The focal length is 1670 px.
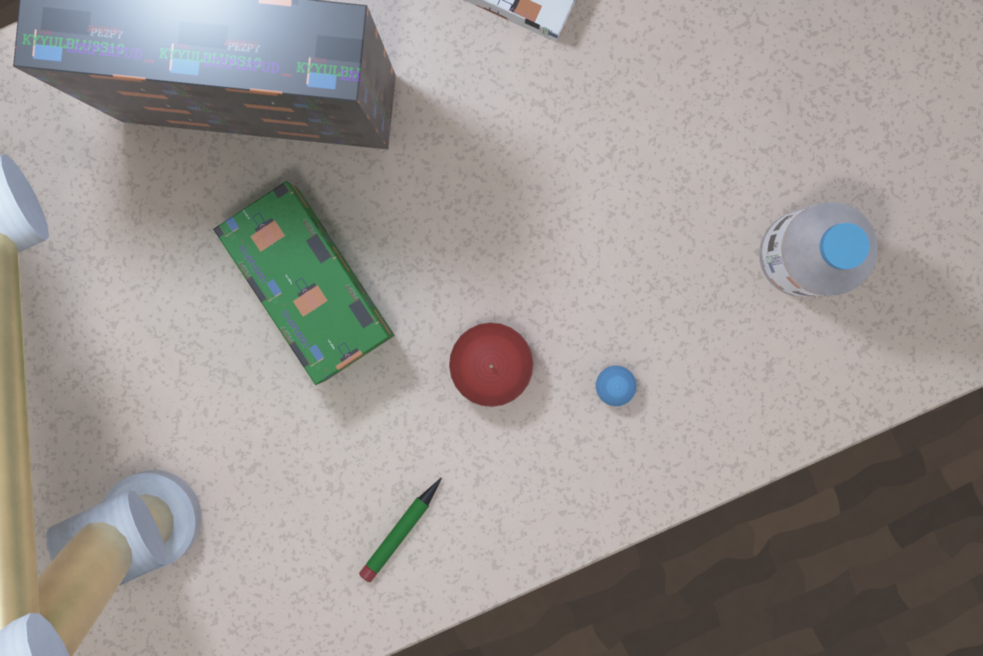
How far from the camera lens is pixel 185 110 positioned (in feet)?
3.63

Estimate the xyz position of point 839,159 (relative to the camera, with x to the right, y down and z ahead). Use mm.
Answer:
(259, -125, 1244)

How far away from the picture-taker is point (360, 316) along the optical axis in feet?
3.84

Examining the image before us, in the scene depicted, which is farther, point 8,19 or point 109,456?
point 8,19

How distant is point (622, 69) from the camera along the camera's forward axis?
1.24 meters

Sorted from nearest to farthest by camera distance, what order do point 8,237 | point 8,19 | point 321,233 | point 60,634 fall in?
point 60,634 < point 8,237 < point 321,233 < point 8,19

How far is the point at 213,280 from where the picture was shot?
4.084ft

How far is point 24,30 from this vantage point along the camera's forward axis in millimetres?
958

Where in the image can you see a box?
(217, 64)

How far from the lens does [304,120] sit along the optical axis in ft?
3.60

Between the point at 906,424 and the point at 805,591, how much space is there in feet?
0.75

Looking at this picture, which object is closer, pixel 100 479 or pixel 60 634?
pixel 60 634

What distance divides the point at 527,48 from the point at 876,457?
2.986ft

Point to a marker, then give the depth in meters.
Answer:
[398,534], 1.235 meters

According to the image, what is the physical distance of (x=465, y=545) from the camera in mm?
1247

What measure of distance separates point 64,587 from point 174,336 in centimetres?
35.3

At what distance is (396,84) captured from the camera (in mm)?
1243

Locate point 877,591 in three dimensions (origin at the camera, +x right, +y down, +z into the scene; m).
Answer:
(0.453, 0.310, 1.965)

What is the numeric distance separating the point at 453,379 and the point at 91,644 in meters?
0.34
